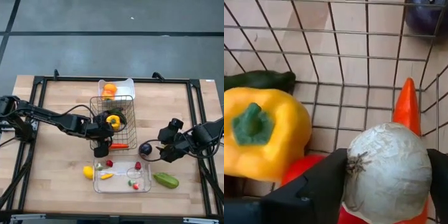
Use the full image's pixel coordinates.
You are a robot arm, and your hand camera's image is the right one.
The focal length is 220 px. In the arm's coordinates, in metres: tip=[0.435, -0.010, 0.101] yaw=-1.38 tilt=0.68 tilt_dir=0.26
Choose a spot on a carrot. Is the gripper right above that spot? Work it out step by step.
Carrot: pixel (406, 109)
Spot straight below the gripper: (388, 159)
Error right in the image: about 0.020 m
Error up in the image: about 0.055 m
Image right, in the arm's axes = (cos(yaw), sin(yaw)) = (cos(-1.38), sin(-1.38)) = (0.190, -0.982)
Image up, in the arm's axes = (-sin(yaw), cos(yaw)) = (0.982, 0.190)
Move = error right * image right + error up * image up = 0.020 * (0.190, -0.982) + 0.055 * (0.982, 0.190) = (0.058, -0.009) m
New position = tip + move = (0.435, -0.010) + (0.058, -0.009) = (0.493, -0.019) m
Distance to move = sqrt(0.058^2 + (-0.009)^2) = 0.059 m
Lined up (within 0.02 m)? 0.059 >= 0.02, so no
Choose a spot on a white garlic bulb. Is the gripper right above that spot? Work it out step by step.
White garlic bulb: pixel (386, 174)
Spot straight below the gripper: (388, 159)
Error right in the image: about -0.002 m
Error up in the image: about -0.009 m
Image right, in the arm's axes = (cos(yaw), sin(yaw)) = (cos(-1.38), sin(-1.38)) = (0.190, -0.982)
Image up, in the arm's axes = (-sin(yaw), cos(yaw)) = (0.982, 0.190)
Move = error right * image right + error up * image up = -0.002 * (0.190, -0.982) + (-0.009) * (0.982, 0.190) = (-0.009, 0.000) m
New position = tip + move = (0.435, -0.010) + (-0.009, 0.000) = (0.426, -0.010) m
Distance to move = sqrt((-0.009)^2 + 0.000^2) = 0.009 m
Lined up (within 0.02 m)? 0.009 < 0.02, so yes
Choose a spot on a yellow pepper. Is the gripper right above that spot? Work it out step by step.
Yellow pepper: pixel (254, 133)
Spot straight below the gripper: (388, 159)
Error right in the image: about -0.094 m
Error up in the image: about 0.024 m
Image right, in the arm's axes = (cos(yaw), sin(yaw)) = (cos(-1.38), sin(-1.38)) = (0.190, -0.982)
Image up, in the arm's axes = (-sin(yaw), cos(yaw)) = (0.982, 0.190)
Move = error right * image right + error up * image up = -0.094 * (0.190, -0.982) + 0.024 * (0.982, 0.190) = (0.006, 0.097) m
New position = tip + move = (0.435, -0.010) + (0.006, 0.097) = (0.441, 0.087) m
Distance to move = sqrt(0.006^2 + 0.097^2) = 0.097 m
Lined up (within 0.02 m)? 0.097 >= 0.02, so no
